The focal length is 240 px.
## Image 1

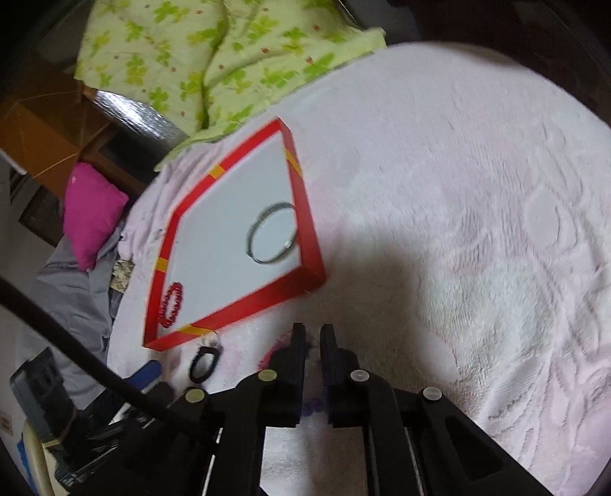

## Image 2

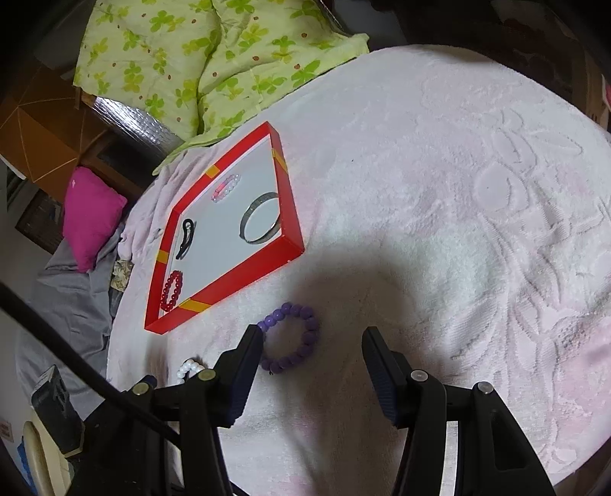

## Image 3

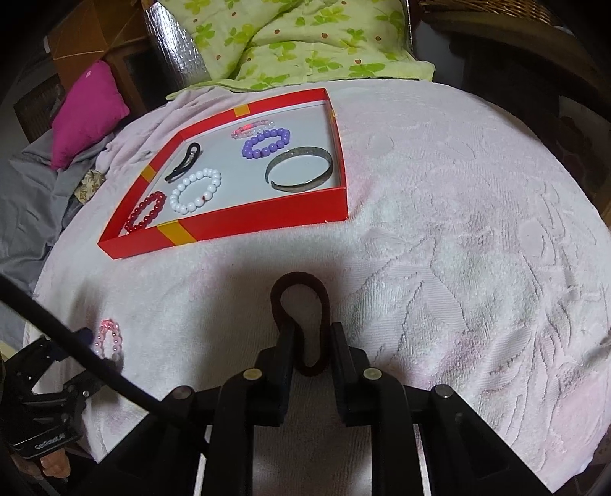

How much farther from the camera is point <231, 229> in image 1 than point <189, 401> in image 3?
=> 20.1 centimetres.
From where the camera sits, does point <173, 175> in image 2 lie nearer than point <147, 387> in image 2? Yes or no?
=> No.
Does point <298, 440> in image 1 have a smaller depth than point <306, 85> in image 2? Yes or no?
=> Yes.
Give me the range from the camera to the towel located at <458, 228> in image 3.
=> 15.0 centimetres.
